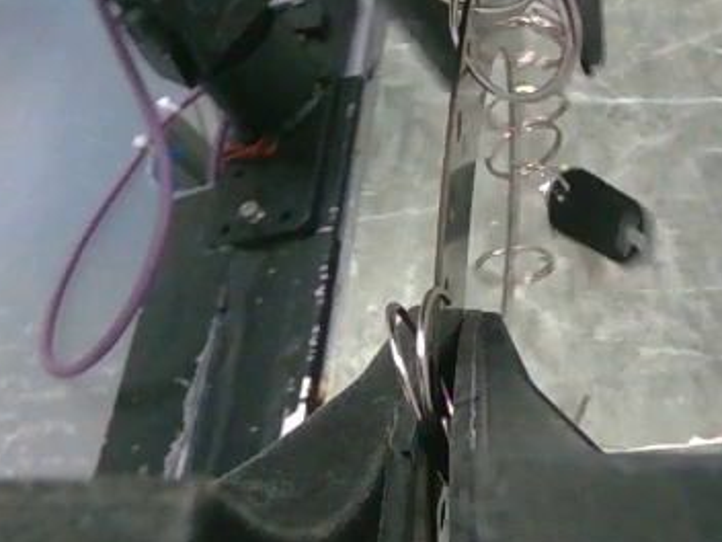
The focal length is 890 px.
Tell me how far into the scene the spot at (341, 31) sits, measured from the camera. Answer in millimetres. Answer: 569 millimetres
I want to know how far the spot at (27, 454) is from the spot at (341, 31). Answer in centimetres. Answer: 30.4 centimetres
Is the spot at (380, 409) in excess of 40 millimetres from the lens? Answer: Yes
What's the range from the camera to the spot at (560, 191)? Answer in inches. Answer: 16.1 inches
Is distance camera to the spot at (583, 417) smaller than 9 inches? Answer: No
